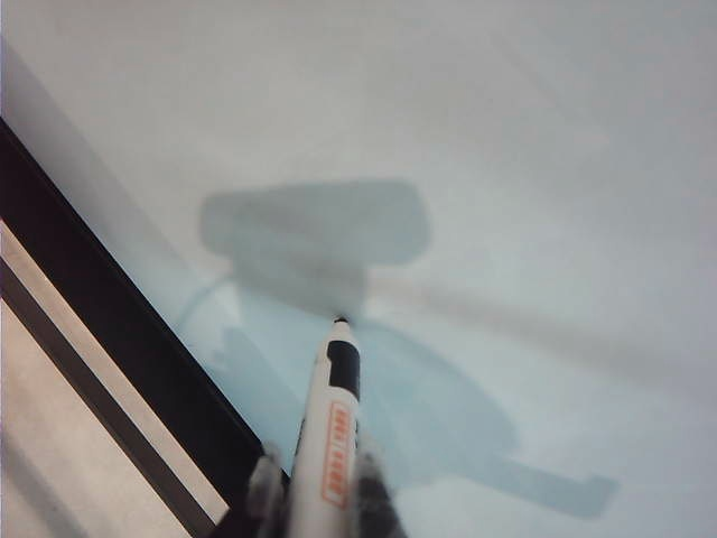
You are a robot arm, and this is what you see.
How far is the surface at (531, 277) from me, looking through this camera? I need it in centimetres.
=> It's 13.5 centimetres away.
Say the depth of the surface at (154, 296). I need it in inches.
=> Somewhere near 12.4 inches.
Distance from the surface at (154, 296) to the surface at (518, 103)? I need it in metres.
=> That's roughly 0.264 metres.
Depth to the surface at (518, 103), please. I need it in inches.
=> Maybe 4.6 inches.
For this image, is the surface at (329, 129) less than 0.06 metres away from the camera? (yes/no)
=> No
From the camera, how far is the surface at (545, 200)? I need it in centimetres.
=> Looks like 12.3 centimetres.
